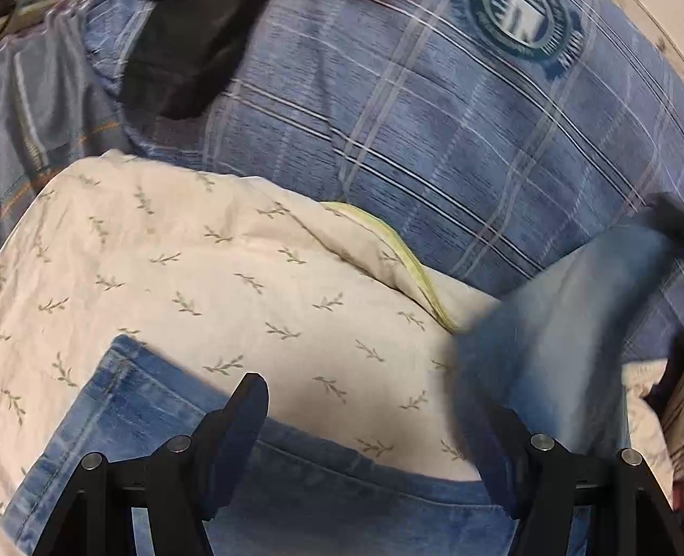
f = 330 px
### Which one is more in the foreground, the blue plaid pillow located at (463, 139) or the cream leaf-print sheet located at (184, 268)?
Of the blue plaid pillow located at (463, 139) and the cream leaf-print sheet located at (184, 268), nearest the camera position is the cream leaf-print sheet.

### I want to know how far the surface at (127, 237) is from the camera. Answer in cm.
From the viewpoint of this photo, the surface at (127, 237) is 19.6 cm away.

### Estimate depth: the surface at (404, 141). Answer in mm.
The surface at (404, 141) is at a depth of 247 mm.

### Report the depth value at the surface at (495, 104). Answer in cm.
The surface at (495, 104) sits 22.4 cm from the camera.

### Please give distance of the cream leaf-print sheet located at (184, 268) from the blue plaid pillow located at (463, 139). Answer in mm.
The cream leaf-print sheet located at (184, 268) and the blue plaid pillow located at (463, 139) are 230 mm apart.

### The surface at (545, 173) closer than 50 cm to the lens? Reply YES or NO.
YES

